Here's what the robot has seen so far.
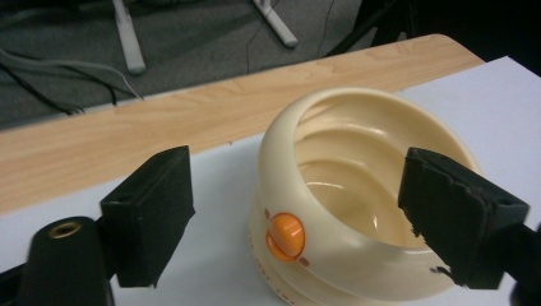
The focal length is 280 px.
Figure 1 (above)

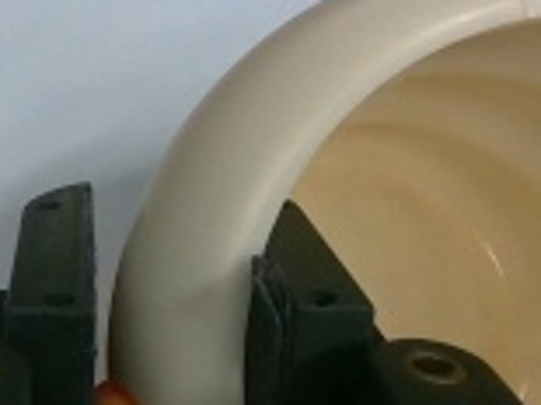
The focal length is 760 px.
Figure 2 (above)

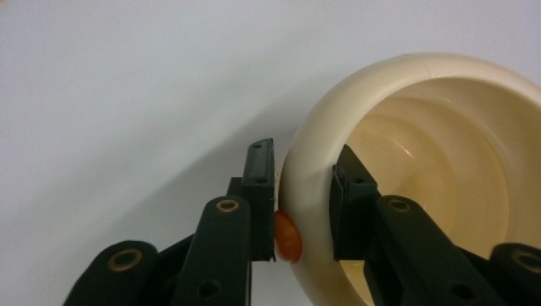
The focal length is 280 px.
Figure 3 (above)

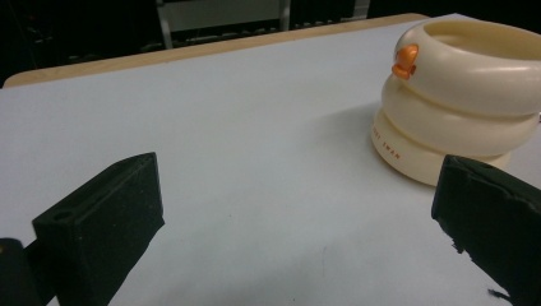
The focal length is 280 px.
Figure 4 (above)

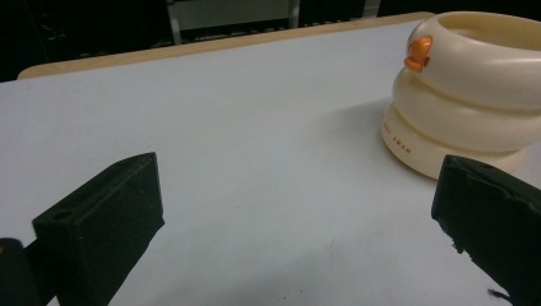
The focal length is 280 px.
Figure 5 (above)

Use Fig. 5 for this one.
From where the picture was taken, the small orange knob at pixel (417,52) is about 0.18 metres away.
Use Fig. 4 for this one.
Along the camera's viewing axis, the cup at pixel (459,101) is 0.17 metres out.
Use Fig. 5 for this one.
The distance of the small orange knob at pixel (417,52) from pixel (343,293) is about 0.15 metres.
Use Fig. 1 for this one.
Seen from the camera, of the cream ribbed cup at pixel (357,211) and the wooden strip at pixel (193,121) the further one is the wooden strip.
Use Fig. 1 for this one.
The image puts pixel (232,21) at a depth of 1.54 metres.
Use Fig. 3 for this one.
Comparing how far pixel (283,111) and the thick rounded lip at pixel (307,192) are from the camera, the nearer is the thick rounded lip at pixel (307,192).
